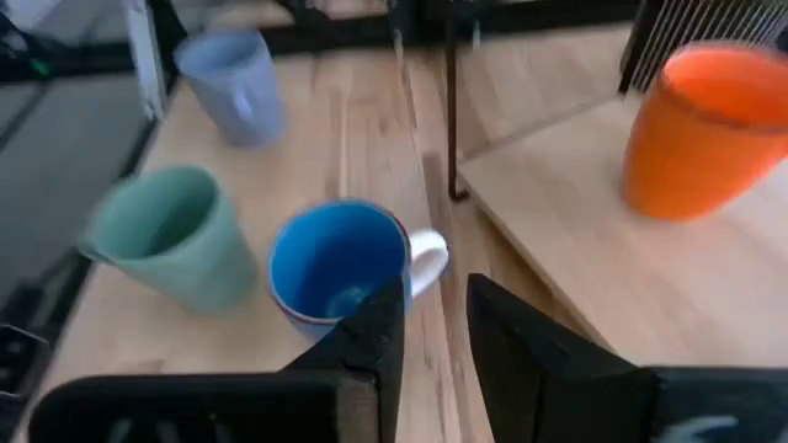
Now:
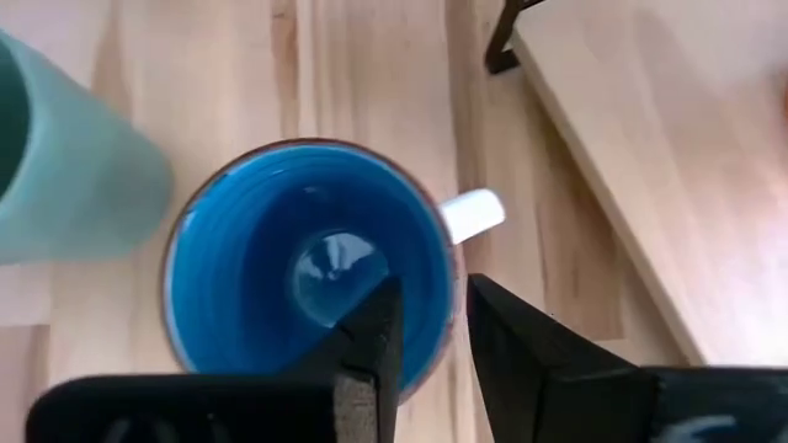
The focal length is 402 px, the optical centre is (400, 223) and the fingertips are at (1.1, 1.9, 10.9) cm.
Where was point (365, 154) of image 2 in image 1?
[377, 208]
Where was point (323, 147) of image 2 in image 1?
[352, 204]
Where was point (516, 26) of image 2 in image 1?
[457, 168]
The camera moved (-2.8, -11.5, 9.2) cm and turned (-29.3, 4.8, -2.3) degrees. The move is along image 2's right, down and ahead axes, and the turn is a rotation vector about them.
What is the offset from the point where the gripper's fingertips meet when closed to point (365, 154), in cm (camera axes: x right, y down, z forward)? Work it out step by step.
Same point in image 1: (377, 208)
Lens distortion: small
With the camera's turn undone = (377, 208) rotated by (29.3, -4.8, 2.3) degrees = (341, -26)
Parallax in y = -26 - 154 = -180 px
Pixels from centre = -26 - 223 = -249 px
Depth = (focal length · move down - pixels from centre · move ahead) / parallax = (402 · (-11.5) - (-249) · 9.2) / (-180) = (-4623 - (-2290.8)) / (-180) = -2332.2 / (-180) = 13.0 cm
Right of the camera = (x - centre x) · depth / focal length = (365 - 400) · 13.0 / 402 = -1.1 cm
Down from the camera = (y - centre y) · depth / focal length = (154 - 223) · 13.0 / 402 = -2.2 cm
From the fingertips = (right, down, depth) - fingertips = (-1.1, -2.2, 13.0) - (1.1, 1.9, 10.9) = (-2.2, -4.1, 2.1) cm
Between the fingers? no
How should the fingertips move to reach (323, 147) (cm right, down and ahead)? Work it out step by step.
Same point in image 1: (352, 204)
Lens distortion: small
With the camera's turn undone = (352, 204) rotated by (29.3, -4.8, 2.3) degrees = (310, -34)
Parallax in y = -34 - 147 = -181 px
Pixels from centre = -34 - 223 = -257 px
Depth = (focal length · move down - pixels from centre · move ahead) / parallax = (402 · (-11.5) - (-257) · 9.2) / (-181) = (-4623 - (-2364.4)) / (-181) = -2258.6 / (-181) = 12.5 cm
Right of the camera = (x - centre x) · depth / focal length = (323 - 400) · 12.5 / 402 = -2.4 cm
Down from the camera = (y - centre y) · depth / focal length = (147 - 223) · 12.5 / 402 = -2.4 cm
From the fingertips = (right, down, depth) - fingertips = (-2.4, -2.4, 12.5) - (1.1, 1.9, 10.9) = (-3.5, -4.3, 1.6) cm
Between the fingers? no
